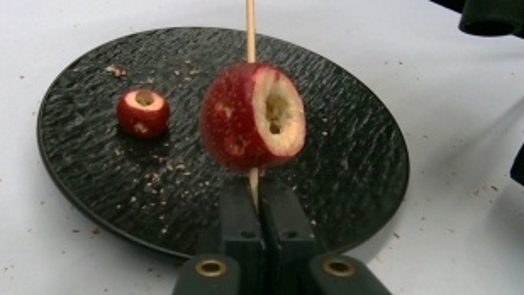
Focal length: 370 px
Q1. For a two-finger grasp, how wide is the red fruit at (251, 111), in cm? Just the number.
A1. 2.4

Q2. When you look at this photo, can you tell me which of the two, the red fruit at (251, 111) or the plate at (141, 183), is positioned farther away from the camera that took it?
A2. plate

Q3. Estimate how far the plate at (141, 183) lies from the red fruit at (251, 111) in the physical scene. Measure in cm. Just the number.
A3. 11.5

